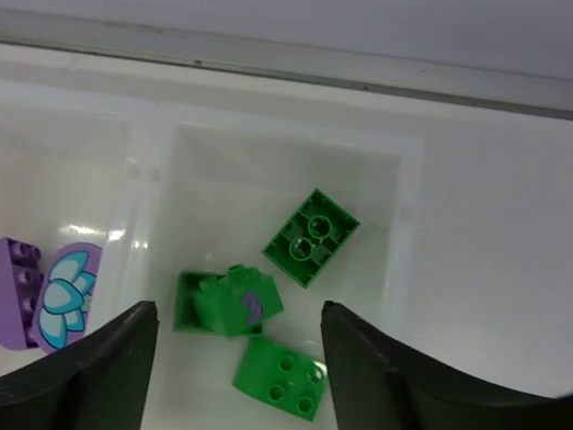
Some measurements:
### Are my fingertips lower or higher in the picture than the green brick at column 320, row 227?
In the picture, the fingertips appear lower than the green brick at column 320, row 227.

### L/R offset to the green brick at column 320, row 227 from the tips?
The TCP must translate sideways to align with the green brick at column 320, row 227, by 4.6 centimeters right.

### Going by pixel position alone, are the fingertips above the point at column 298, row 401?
Yes.

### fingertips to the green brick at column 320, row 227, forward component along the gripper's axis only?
For the fingertips to be even with the green brick at column 320, row 227, the arm must advance 8.8 centimeters.

